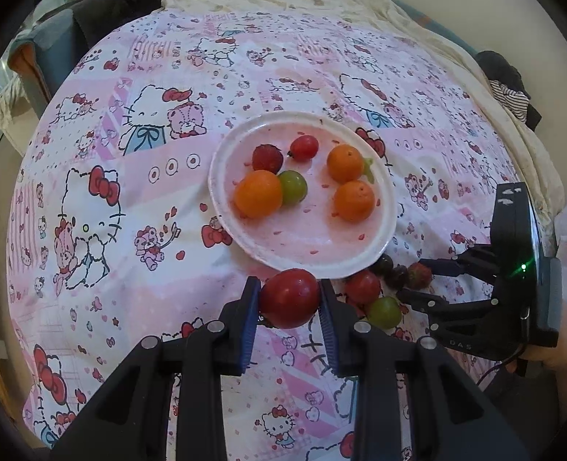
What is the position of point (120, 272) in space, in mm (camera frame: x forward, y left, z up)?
(149, 137, -35)

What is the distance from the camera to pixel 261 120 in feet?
0.767

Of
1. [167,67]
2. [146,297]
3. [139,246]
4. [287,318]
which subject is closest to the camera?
[287,318]

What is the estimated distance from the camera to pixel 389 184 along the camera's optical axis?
0.235 metres

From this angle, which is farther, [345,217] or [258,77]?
[258,77]

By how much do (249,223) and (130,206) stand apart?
0.123 metres

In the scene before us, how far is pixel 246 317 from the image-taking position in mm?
86

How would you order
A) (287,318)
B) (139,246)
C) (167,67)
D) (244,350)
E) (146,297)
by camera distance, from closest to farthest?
1. (244,350)
2. (287,318)
3. (146,297)
4. (139,246)
5. (167,67)

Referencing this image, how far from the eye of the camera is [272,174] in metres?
0.192

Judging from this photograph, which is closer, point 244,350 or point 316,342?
point 244,350

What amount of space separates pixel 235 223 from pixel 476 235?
0.326 m

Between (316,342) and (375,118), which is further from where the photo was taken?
(375,118)

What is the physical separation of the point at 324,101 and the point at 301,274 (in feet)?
0.900

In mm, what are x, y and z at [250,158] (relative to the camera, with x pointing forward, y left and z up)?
(228, 35, 76)

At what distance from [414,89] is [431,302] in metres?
0.468

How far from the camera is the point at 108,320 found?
0.422 ft

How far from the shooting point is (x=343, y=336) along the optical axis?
0.074m

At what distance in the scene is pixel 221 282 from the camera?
169mm

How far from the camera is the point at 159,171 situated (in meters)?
0.197

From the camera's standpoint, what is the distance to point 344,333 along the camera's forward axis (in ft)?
0.245

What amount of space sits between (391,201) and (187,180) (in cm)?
21.7

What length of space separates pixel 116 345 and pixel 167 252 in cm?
9.5

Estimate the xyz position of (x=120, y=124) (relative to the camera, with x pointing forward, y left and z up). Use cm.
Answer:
(19.6, 20.0, 12.8)
